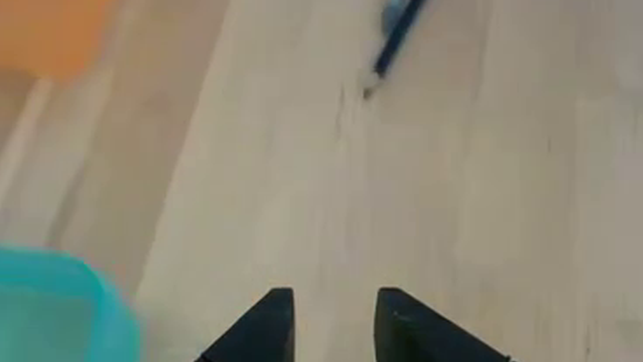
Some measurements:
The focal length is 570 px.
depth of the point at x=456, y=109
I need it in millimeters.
It's about 291 millimeters away.
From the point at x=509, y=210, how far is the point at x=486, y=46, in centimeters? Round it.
My estimate is 9 centimeters.
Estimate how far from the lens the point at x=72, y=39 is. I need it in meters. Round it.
Approximately 0.30 meters.
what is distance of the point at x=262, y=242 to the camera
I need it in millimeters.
The point at x=262, y=242 sits about 268 millimeters away.
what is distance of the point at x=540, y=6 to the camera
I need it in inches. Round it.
Estimated at 12 inches.
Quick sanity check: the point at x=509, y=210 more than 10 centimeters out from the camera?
yes
